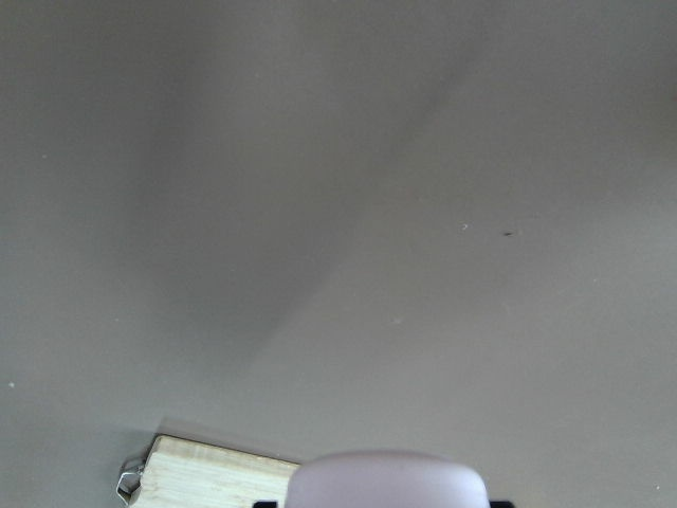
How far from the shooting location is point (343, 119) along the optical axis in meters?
0.217

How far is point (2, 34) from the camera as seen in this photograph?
0.641 feet

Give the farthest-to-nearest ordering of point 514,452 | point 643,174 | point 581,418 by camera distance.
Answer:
point 514,452, point 581,418, point 643,174

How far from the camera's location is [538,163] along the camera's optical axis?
0.750 feet

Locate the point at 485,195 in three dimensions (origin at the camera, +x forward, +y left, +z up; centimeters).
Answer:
(24.2, -7.2, 2.8)

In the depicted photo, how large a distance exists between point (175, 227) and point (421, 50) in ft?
0.512

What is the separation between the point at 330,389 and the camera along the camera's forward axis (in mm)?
376

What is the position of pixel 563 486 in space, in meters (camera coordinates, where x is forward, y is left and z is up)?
(0.483, -0.221, -0.232)

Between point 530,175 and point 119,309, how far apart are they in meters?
0.259

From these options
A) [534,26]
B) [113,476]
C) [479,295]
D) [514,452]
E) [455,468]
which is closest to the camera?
[455,468]

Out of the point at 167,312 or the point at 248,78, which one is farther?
the point at 167,312

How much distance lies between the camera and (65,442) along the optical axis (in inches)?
18.07

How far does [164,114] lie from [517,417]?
1.124 feet

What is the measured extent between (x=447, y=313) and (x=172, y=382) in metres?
0.217

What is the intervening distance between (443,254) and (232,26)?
15.6 centimetres

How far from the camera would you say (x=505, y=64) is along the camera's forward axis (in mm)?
197

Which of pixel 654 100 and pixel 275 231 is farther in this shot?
pixel 275 231

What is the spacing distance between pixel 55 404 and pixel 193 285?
21.4 cm

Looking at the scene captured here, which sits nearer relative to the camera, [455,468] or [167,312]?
[455,468]

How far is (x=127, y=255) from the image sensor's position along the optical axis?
282 millimetres

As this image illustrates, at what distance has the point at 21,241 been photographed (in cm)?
27.7

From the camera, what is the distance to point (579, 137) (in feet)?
0.716

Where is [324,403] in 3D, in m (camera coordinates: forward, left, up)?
(0.390, 0.012, -0.121)
